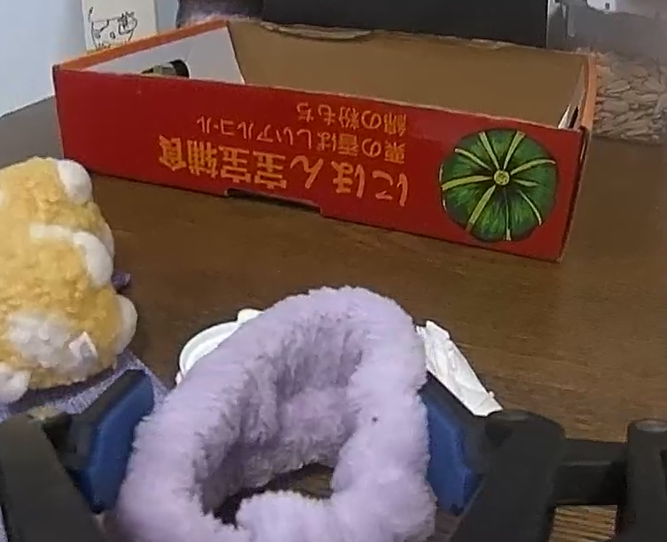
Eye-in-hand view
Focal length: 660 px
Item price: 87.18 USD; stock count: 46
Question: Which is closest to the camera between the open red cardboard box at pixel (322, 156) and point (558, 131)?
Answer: Point (558, 131)

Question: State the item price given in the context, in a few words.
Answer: 87.18 USD

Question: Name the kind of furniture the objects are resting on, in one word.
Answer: Table

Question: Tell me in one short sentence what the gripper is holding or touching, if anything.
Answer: The gripper is holding a fluffy light purple band.

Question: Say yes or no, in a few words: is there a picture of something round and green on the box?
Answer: Yes, there is one.

